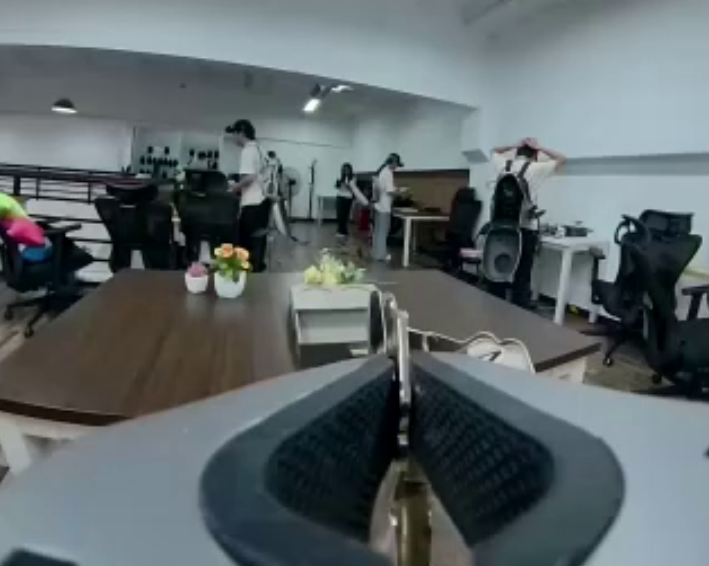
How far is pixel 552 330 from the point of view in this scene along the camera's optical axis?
32.27 inches

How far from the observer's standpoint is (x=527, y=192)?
2335mm

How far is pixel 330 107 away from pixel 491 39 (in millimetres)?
2882

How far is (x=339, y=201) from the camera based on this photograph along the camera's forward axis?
5569 millimetres

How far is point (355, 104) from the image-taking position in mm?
5129

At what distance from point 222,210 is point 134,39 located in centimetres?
189.7

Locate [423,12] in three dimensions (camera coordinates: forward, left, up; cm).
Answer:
(280.8, -70.4, 285.8)

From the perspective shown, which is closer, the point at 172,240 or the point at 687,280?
the point at 687,280

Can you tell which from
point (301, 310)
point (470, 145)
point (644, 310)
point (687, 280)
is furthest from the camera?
point (470, 145)

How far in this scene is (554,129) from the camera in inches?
101.19

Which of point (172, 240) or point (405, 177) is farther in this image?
point (405, 177)

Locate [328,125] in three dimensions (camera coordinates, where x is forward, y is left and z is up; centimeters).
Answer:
(517.6, 47.3, 256.0)

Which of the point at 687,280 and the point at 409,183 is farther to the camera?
the point at 409,183

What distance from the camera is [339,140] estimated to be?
17.418ft

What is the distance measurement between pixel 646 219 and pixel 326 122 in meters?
4.81

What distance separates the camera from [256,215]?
119.12 inches

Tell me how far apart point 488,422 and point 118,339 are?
30.30 inches

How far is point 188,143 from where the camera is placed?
4471 mm

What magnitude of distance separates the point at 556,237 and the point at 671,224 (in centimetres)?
107.4

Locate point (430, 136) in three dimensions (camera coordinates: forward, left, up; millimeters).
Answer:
(4613, -1118, 2142)

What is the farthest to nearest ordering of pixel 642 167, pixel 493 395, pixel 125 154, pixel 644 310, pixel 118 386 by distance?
pixel 125 154
pixel 642 167
pixel 644 310
pixel 118 386
pixel 493 395

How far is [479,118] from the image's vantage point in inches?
130.67

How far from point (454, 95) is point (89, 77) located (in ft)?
15.96
